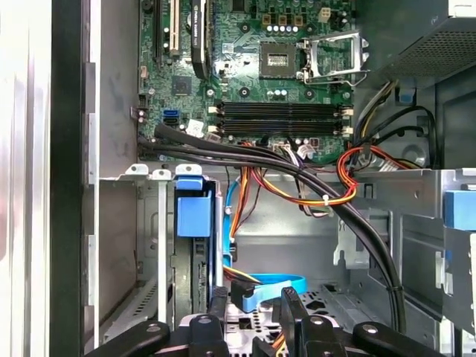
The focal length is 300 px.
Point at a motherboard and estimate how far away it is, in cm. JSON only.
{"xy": [224, 74], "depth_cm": 33.6}
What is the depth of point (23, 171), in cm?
34.7
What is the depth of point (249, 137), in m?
0.334
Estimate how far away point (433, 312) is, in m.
0.205
